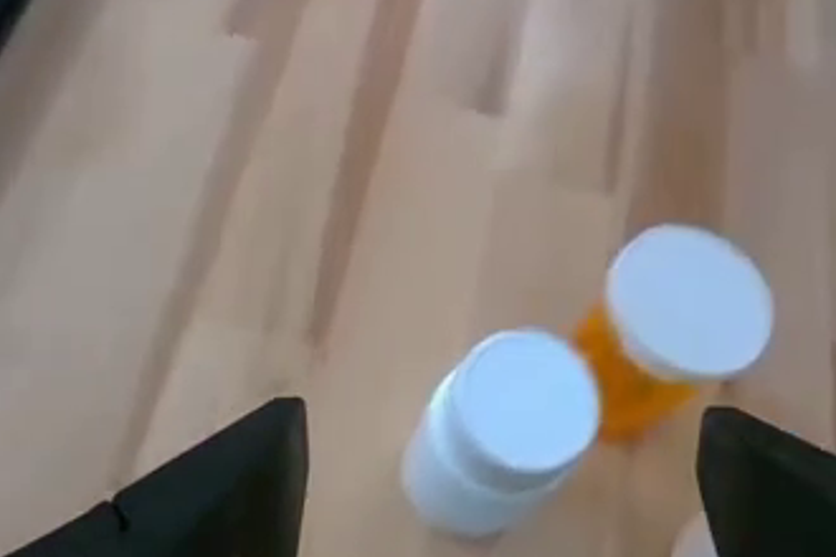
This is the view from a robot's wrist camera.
With 1.4 inches more along my pointing direction, would I still be short of the wide white cap @ (523,398)? Yes or no? Yes.
The gripper tips — how far from the pill bottle @ (500,441)? 3.1 inches.
